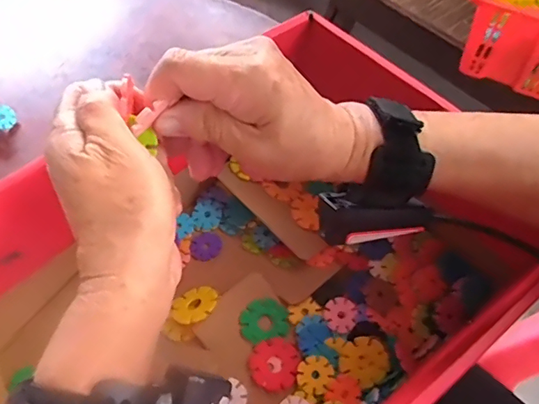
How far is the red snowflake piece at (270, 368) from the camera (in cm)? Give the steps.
Edges: (275, 337), (275, 392)
Actual size ≈ 4.8 cm
Apparent size = 392 − 337 = 55 px
Focal length ≈ 490 px
Depth = focal length × actual size / apparent size = 490 × 4.8 / 55 = 42.8 cm
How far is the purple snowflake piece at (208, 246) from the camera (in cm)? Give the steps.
Edges: (190, 246), (222, 246)
Actual size ≈ 3.3 cm
Apparent size = 222 − 190 = 32 px
Depth = focal length × actual size / apparent size = 490 × 3.3 / 32 = 50.5 cm
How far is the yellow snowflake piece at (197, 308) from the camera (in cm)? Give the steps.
Edges: (172, 318), (217, 291)
Actual size ≈ 4.8 cm
Apparent size = √((217 − 172)² + (318 − 291)²) = 52 px
Depth = focal length × actual size / apparent size = 490 × 4.8 / 52 = 45.2 cm
